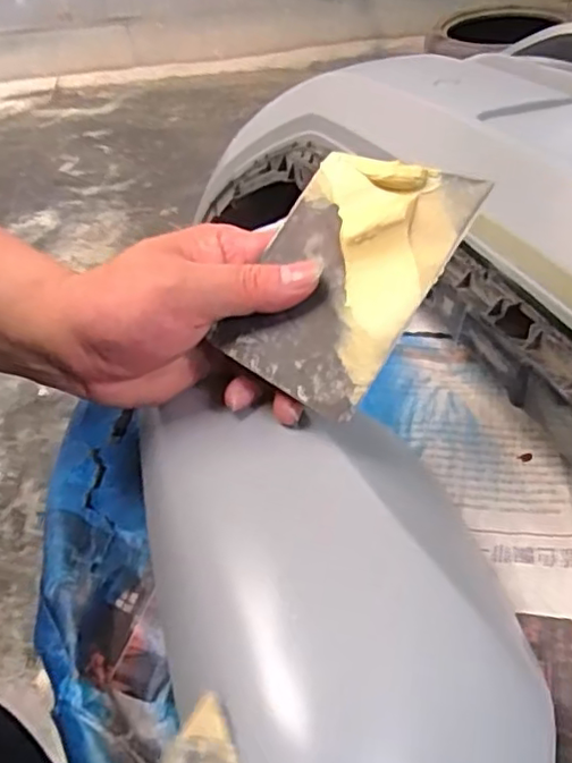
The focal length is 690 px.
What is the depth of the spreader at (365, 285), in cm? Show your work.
Endpoints: (416, 164), (274, 388)
Actual size ≈ 11.4 cm
Size in the image = √((416 - 274)² + (388 - 164)²) = 265 px
Depth = focal length × actual size / size in the image = 690 × 11.4 / 265 = 29.7 cm
